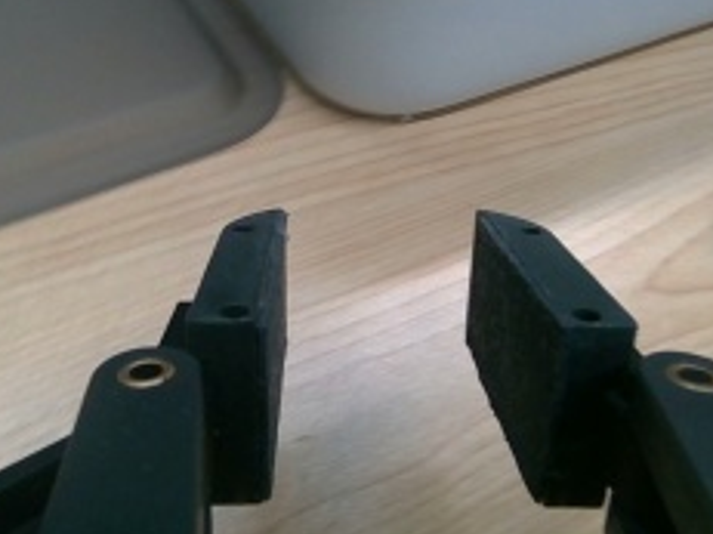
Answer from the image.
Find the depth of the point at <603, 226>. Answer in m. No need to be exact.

Looks like 0.16 m.

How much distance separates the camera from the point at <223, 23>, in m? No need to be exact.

Looks like 0.19 m.

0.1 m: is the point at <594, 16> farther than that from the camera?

Yes.

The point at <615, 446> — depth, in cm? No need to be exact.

It's about 8 cm away.

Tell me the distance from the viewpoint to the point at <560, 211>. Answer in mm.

About 164 mm.

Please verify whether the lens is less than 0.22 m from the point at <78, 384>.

Yes.

